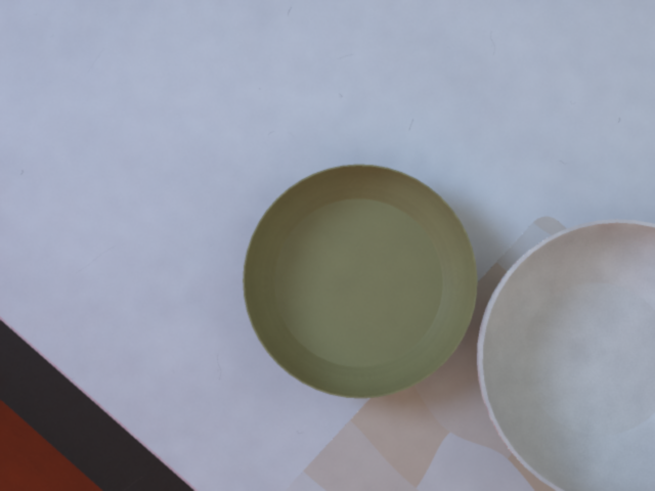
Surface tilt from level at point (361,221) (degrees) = 0°
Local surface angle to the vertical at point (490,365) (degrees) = 44°
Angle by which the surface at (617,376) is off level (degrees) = 0°
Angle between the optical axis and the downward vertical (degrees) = 6°
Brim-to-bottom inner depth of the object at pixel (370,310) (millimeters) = 28 mm
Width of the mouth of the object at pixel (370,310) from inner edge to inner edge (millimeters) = 144 mm
